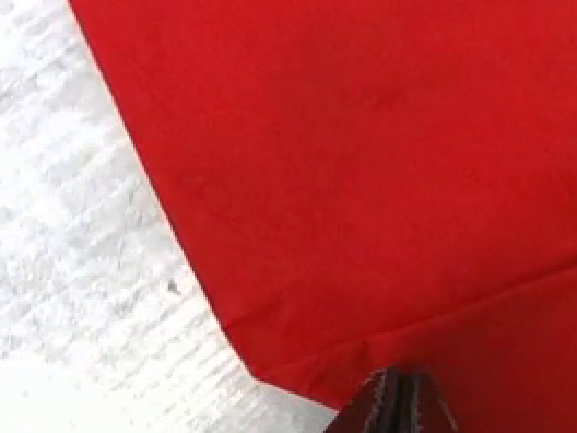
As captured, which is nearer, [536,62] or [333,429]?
[333,429]

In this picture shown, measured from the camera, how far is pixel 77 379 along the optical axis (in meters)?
0.16

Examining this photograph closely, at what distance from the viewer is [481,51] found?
0.515ft

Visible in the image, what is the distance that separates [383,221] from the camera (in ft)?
0.50

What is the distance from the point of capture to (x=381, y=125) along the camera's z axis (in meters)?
0.16

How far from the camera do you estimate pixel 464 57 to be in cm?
15.7

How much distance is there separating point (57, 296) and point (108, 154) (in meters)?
0.03

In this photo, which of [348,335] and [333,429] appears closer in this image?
[333,429]

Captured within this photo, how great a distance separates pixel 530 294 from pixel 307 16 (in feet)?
0.21

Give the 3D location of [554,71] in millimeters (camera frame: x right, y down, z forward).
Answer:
(49, -27, 155)

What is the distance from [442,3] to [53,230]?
0.08 m

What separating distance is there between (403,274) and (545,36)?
52 mm

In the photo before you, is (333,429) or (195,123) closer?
(333,429)

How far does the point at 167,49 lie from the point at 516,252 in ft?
0.24

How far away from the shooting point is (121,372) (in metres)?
0.16

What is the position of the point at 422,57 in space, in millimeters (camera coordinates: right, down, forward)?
(25, -29, 158)

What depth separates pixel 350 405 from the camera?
0.12m

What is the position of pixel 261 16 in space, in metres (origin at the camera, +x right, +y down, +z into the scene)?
(-0.004, -0.036, 0.163)

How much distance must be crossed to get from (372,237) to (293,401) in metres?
0.03

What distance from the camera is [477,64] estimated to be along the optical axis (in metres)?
0.16

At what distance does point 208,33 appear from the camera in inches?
6.42
